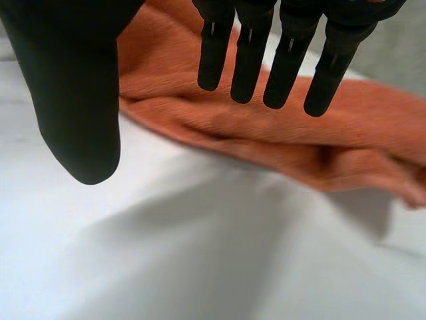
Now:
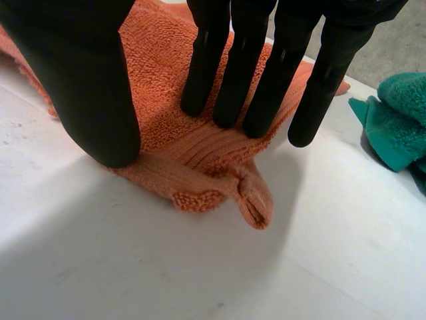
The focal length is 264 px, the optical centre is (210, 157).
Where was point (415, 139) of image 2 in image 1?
out of view
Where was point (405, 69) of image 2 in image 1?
out of view
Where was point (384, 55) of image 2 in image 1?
out of view
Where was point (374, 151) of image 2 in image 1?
out of view
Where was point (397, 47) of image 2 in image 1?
out of view
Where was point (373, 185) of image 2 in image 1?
out of view
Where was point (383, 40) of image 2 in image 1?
out of view
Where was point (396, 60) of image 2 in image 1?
out of view
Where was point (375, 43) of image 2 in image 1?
out of view
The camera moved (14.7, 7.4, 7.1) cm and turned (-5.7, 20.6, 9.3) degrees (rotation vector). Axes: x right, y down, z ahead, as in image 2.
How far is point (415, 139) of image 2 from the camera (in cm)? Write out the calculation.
Match in image 1: out of view, so can't triangulate
Depth ~ 19.0 cm
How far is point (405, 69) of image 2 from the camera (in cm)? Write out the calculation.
Match in image 1: out of view, so can't triangulate
Depth ~ 50.2 cm
